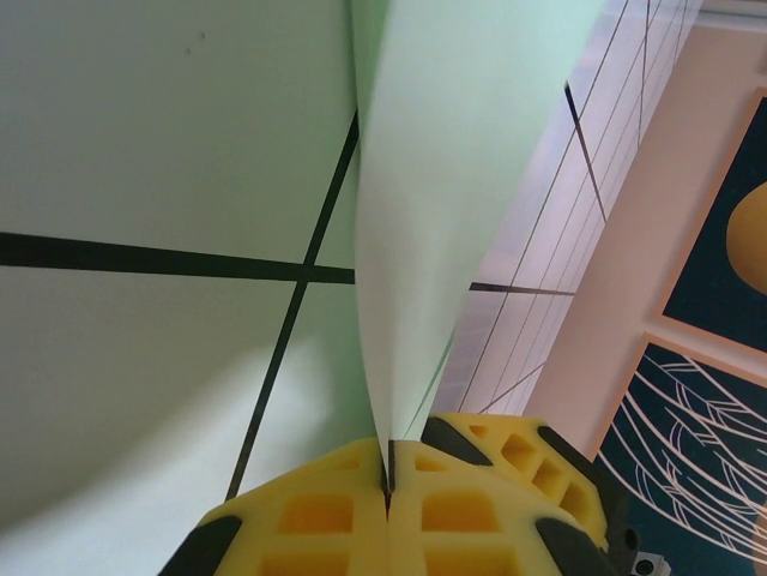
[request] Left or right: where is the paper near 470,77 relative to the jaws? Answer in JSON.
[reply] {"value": "right"}
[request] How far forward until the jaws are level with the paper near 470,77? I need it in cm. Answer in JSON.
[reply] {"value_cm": 6.5}
